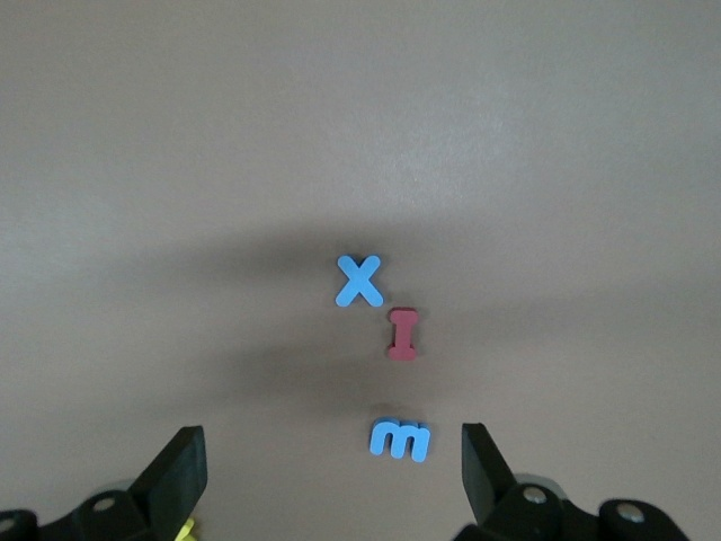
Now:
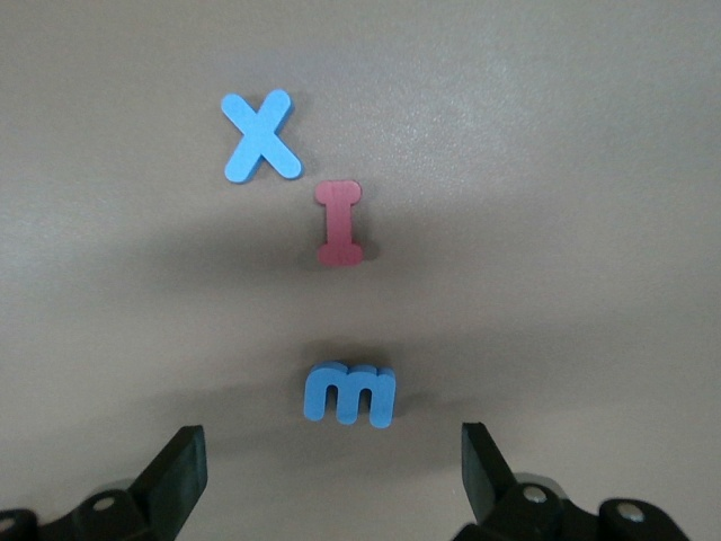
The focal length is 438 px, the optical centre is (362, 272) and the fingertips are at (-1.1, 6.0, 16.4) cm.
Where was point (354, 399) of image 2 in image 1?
[403, 443]
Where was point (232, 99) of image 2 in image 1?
[345, 259]
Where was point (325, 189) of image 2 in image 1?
[395, 314]
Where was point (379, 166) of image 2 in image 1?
[431, 300]
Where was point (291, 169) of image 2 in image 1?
[376, 301]
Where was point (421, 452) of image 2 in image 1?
[443, 479]
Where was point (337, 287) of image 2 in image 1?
[397, 372]
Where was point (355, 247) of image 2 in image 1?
[412, 349]
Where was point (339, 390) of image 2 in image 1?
[394, 436]
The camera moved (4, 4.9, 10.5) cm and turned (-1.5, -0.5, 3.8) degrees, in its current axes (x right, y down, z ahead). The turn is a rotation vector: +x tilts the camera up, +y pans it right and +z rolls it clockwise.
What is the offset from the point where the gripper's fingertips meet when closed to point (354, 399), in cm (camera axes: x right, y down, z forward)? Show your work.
Match in image 1: (403, 443)
Lens distortion: small
With the camera's turn undone = (403, 443) rotated by (1.5, 0.5, -3.8) degrees = (417, 427)
Shift in x = 417 - 354 = 63 px
Pixels from centre = 417 - 362 = 55 px
Depth = (focal length * move right - pixels from centre * move ahead) / shift = (438 * 4 - 55 * 10.5) / 63 = (1752 - 577.5) / 63 = 1174.5 / 63 = 18.6 cm
Right of the camera = (x - centre x) * depth / focal length = (354 - 362) * 18.6 / 438 = -0.3 cm
Down from the camera = (y - centre y) * depth / focal length = (399 - 272) * 18.6 / 438 = 5.4 cm
From the fingertips = (right, down, depth) - fingertips = (-0.3, 5.4, 18.6) - (-1.1, 6.0, 16.4) = (0.8, -0.6, 2.2) cm
Between the fingers? no
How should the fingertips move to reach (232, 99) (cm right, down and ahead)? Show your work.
Match in image 1: (345, 259)
Lens distortion: small
With the camera's turn undone = (345, 259) rotated by (1.5, 0.5, -3.8) degrees = (348, 249)
Shift in y = 249 - 99 = 150 px
Pixels from centre = 249 - 272 = -23 px
Depth = (focal length * move down - pixels from centre * move ahead) / shift = (438 * 4.9 - (-23) * 10.5) / 150 = (2146.2 - (-241.5)) / 150 = 2387.7 / 150 = 15.9 cm
Right of the camera = (x - centre x) * depth / focal length = (232 - 362) * 15.9 / 438 = -4.7 cm
Down from the camera = (y - centre y) * depth / focal length = (99 - 272) * 15.9 / 438 = -6.3 cm
From the fingertips = (right, down, depth) - fingertips = (-4.7, -6.3, 15.9) - (-1.1, 6.0, 16.4) = (-3.6, -12.3, -0.5) cm
Between the fingers? no
